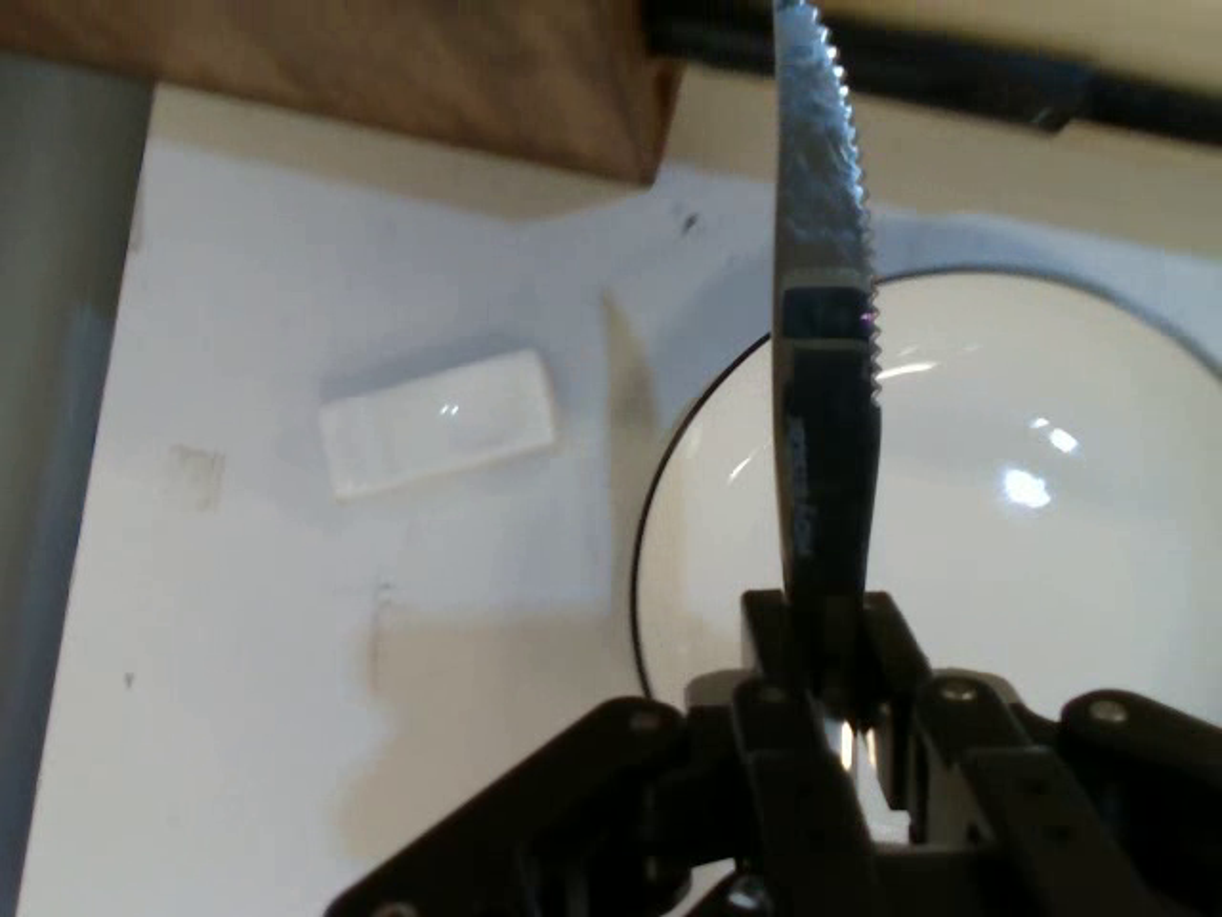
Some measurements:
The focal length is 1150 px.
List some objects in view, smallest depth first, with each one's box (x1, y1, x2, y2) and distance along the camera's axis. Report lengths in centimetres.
brown wooden block: [0, 0, 678, 181], 29.2 cm
white plate: [634, 273, 1222, 720], 34.4 cm
white rectangular block: [319, 350, 556, 499], 35.7 cm

